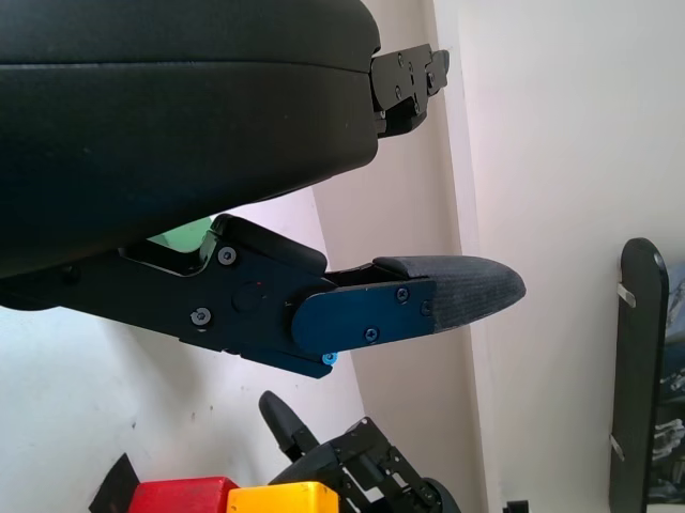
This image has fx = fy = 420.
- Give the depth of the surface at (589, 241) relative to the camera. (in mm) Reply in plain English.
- Approximately 655 millimetres.
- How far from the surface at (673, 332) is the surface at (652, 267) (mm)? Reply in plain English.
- Around 169 millimetres.
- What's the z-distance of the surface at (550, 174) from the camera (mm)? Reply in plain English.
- 622 millimetres, roughly.
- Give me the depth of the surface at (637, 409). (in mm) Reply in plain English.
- Maybe 713 millimetres.
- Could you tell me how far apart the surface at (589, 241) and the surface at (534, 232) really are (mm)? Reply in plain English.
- Somewhere around 88 millimetres.
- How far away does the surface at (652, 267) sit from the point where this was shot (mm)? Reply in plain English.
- That's 596 millimetres.
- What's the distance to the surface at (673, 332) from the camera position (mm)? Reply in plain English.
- 680 millimetres from the camera.
